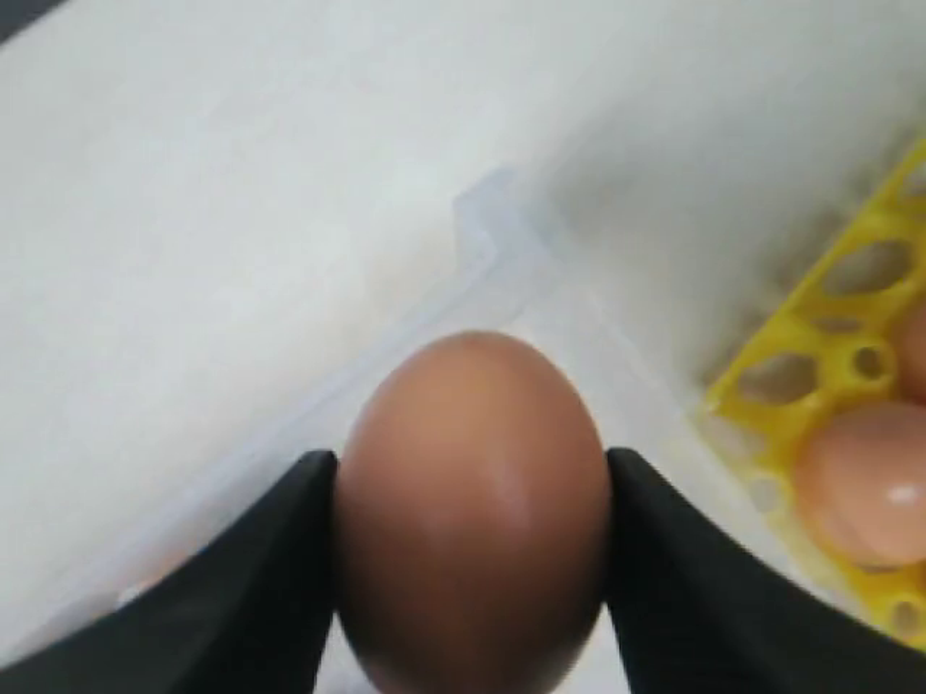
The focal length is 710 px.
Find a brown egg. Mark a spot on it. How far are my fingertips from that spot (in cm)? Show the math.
Where the fingertips would meet: at (470, 504), depth: about 12.0 cm
Brown egg: at (473, 485), depth: about 9.5 cm
Ahead = object depth - fingertip depth = 9.5 - 12.0 = -2.5 cm
Right of the fingertips: about 0.0 cm
Down from the fingertips: about -0.9 cm
Total distance = sqrt(ahead^2 + right^2 + down^2) = sqrt((-2.5)^2 + 0.0^2 + (-0.9)^2) = 2.7 cm
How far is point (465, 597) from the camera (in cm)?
9.2
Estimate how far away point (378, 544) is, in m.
0.10
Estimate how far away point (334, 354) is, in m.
0.25
